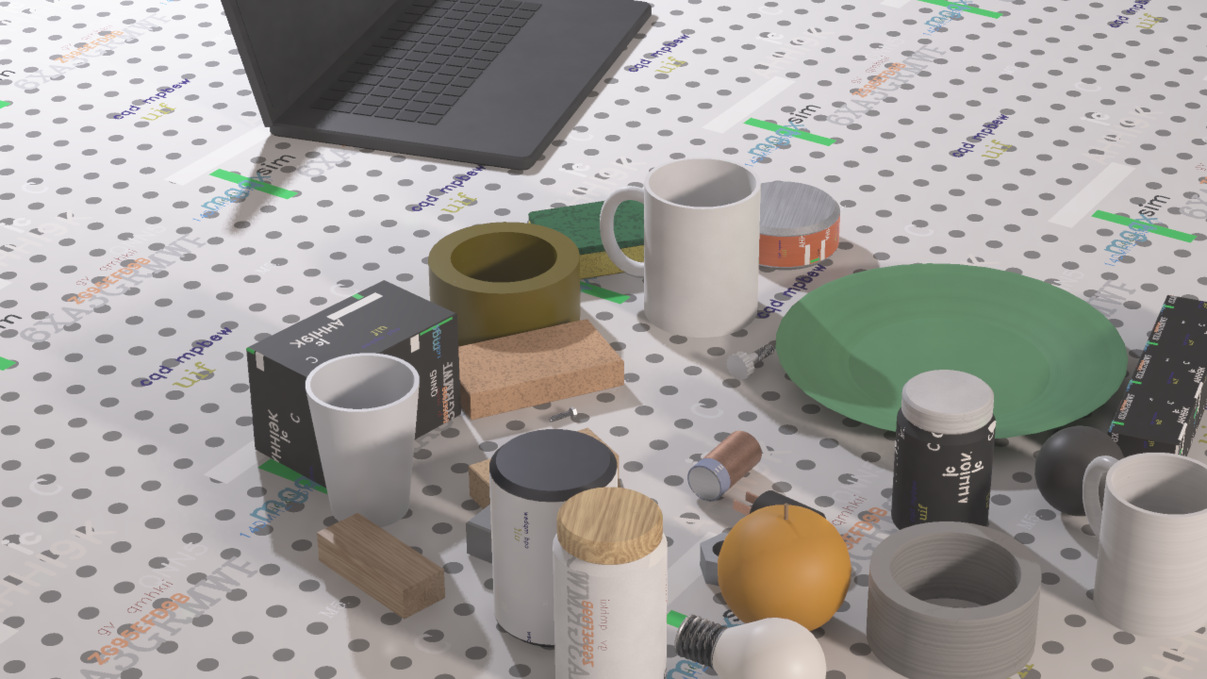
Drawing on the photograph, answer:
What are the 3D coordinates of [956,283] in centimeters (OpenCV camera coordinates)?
(25.5, -4.0, 186.5)

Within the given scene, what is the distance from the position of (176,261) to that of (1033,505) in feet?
2.23

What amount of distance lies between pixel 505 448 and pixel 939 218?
59.9 centimetres

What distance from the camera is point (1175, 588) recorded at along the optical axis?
4.932 ft

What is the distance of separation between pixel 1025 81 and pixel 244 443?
825mm

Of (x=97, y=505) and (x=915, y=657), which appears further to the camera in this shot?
(x=97, y=505)

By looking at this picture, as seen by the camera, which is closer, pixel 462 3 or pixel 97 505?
pixel 97 505

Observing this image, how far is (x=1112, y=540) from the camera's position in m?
1.51

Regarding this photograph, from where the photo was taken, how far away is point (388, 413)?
1577mm

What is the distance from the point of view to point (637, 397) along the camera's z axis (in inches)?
69.30

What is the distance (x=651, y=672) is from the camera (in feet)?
4.77

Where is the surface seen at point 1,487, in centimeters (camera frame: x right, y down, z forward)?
(-38.9, 9.5, 167.0)

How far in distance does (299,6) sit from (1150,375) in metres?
0.83

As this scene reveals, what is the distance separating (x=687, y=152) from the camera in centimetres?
208.9

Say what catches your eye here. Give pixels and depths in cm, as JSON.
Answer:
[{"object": "can", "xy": [796, 225], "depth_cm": 190.1}]

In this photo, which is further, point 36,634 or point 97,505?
point 97,505

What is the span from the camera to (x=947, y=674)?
4.846ft

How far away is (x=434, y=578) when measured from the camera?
1547 mm
